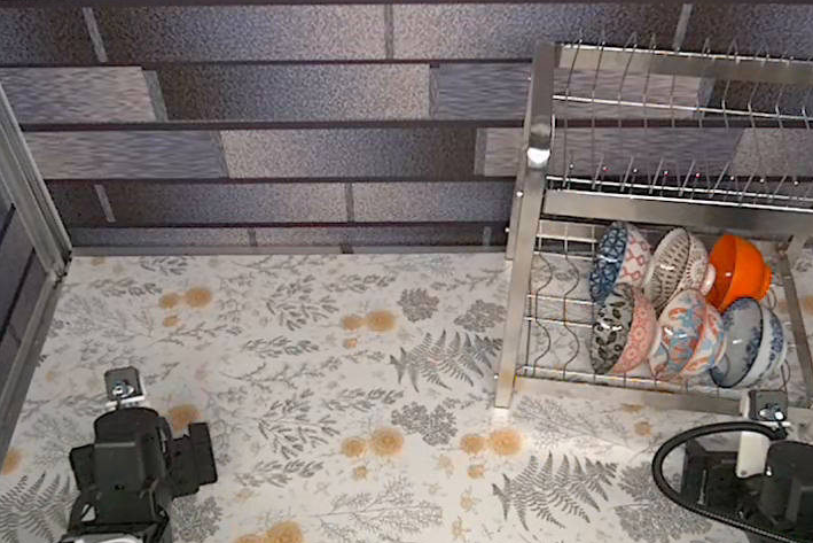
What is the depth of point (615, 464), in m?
1.011
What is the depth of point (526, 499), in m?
0.984
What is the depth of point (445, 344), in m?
1.129
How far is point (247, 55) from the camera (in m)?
1.033
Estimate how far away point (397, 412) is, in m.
1.059
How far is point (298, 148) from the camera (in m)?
1.140
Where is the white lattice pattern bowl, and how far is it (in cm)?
(669, 261), 115.8 cm
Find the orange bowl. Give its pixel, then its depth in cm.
(739, 270), 106.1 cm
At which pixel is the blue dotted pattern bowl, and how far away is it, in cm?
(612, 247), 116.1 cm
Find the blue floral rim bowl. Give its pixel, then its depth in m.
(747, 346), 1.063 m
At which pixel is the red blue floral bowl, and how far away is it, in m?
(688, 332), 1.076 m
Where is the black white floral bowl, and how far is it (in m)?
(609, 317), 1.094 m
